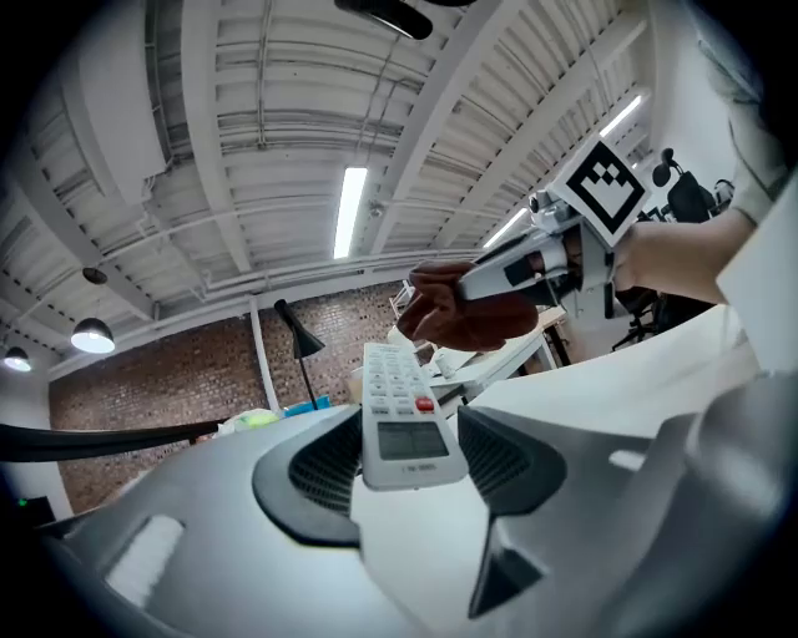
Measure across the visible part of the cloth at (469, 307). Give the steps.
Physical size ≈ 12.8 cm
Edges: (414, 295), (536, 322)
Apparent size = sqrt((536 - 414)^2 + (322 - 295)^2) = 125 px
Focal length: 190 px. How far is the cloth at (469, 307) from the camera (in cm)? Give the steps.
Distance = focal length * physical size / apparent size = 190 * 12.8 / 125 = 19.5 cm
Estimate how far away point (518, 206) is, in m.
3.51
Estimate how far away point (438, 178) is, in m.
2.35
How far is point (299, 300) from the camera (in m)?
2.71
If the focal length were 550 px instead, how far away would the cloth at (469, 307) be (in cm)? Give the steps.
Distance = focal length * physical size / apparent size = 550 * 12.8 / 125 = 56.3 cm
